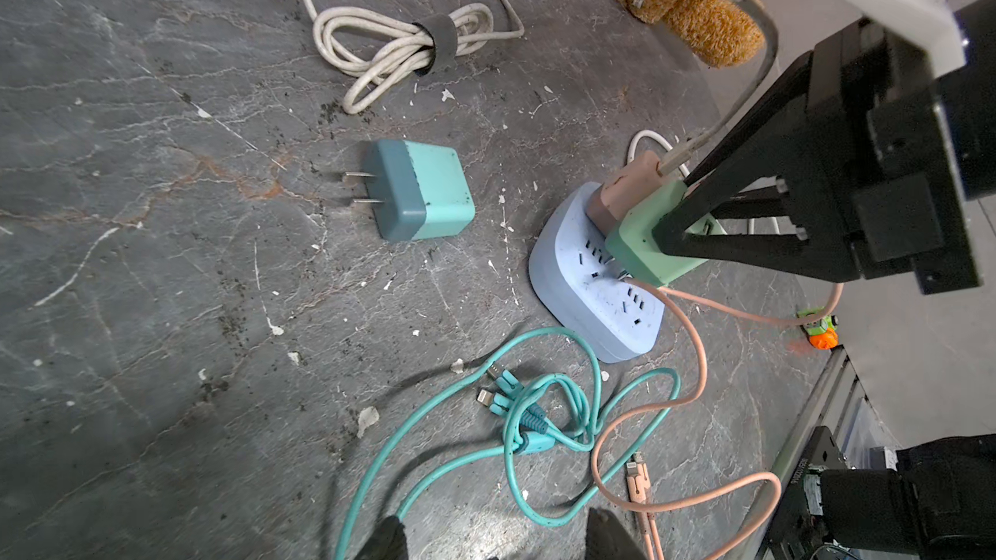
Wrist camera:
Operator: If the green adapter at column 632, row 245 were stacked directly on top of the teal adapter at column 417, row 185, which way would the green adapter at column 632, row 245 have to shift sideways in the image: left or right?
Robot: left
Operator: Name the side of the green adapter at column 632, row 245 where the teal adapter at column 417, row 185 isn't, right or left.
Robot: right
